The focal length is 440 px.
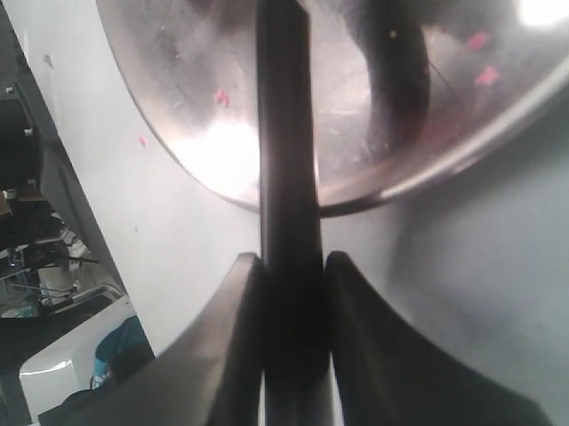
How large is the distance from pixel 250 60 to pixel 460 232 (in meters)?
0.083

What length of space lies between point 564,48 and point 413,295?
0.062 metres

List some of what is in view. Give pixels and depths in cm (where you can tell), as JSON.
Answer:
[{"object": "black knife", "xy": [286, 177], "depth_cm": 10.3}, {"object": "plate", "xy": [205, 160]}]

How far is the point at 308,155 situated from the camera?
105mm

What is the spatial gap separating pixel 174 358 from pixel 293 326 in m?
0.030

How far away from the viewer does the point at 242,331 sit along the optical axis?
80 millimetres

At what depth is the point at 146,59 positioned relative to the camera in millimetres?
192

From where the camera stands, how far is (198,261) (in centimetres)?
20.7

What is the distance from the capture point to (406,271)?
108 millimetres

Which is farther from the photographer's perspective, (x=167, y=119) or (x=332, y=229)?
(x=167, y=119)

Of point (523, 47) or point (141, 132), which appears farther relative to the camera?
point (141, 132)

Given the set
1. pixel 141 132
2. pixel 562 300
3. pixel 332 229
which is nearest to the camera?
pixel 562 300

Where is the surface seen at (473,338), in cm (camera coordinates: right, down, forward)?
(4.2, 3.3, 9.7)

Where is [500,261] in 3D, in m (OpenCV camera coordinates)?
(0.043, 0.014, 0.089)

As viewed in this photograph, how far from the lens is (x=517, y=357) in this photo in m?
0.089

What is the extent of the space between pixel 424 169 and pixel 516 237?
0.075 ft

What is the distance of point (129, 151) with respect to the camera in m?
0.266

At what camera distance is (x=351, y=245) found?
0.399 feet
